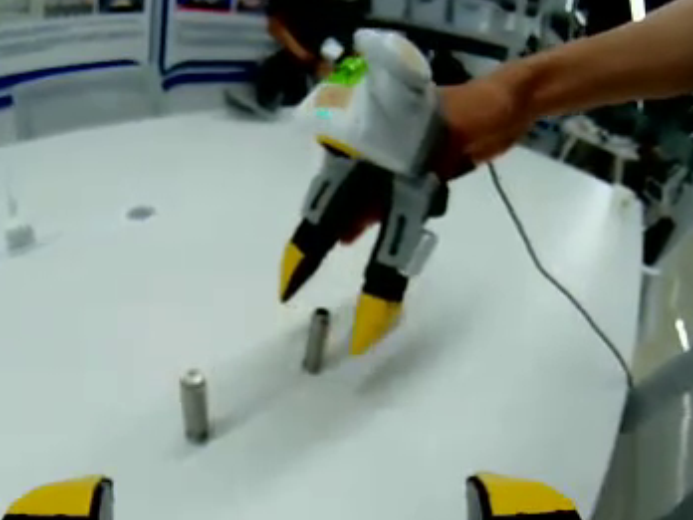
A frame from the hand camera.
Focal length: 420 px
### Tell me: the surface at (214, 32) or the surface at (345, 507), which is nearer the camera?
surface at (345, 507)

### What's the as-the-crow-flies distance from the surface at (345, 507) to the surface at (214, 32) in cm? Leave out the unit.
256.3

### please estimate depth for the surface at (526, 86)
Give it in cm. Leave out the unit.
26.6

